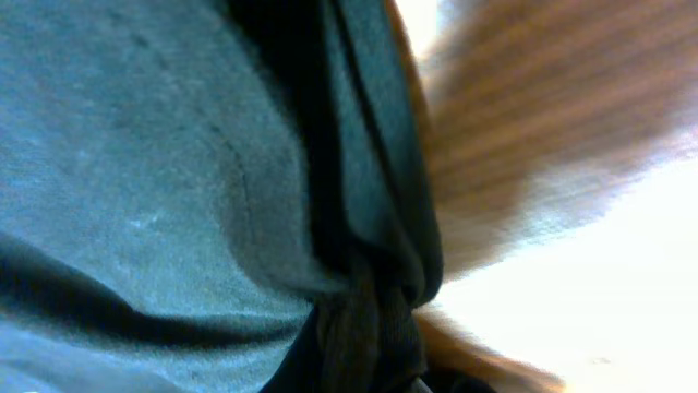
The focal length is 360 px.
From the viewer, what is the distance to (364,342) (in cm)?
7.1

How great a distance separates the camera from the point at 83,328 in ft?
0.499

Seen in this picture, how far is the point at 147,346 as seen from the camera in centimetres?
14.9

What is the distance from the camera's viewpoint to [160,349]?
148mm

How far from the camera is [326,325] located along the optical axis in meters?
0.078

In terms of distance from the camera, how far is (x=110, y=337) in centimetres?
15.1
